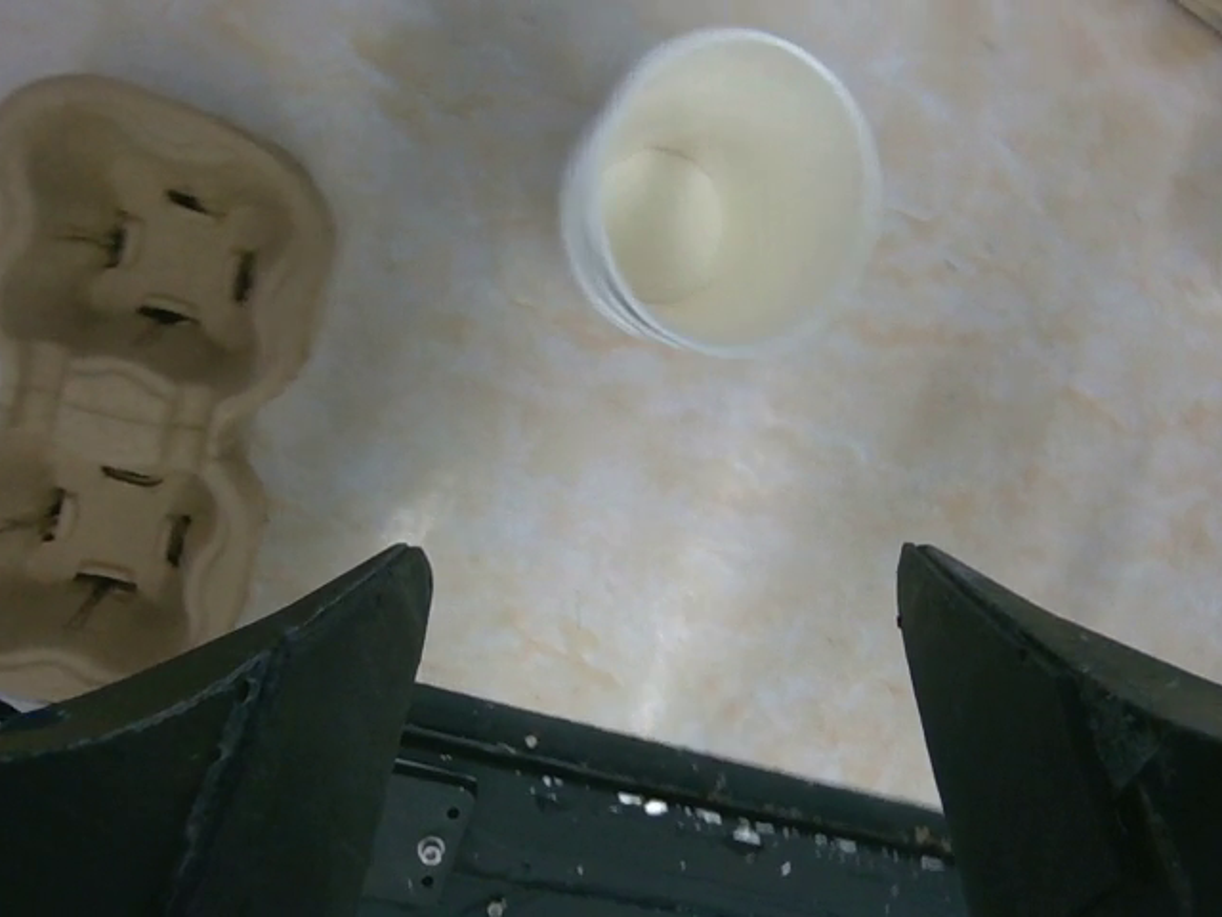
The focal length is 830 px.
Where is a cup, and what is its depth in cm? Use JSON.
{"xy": [699, 220], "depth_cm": 34.2}
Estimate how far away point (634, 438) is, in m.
0.409
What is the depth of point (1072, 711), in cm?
8.6
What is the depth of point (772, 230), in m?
0.277
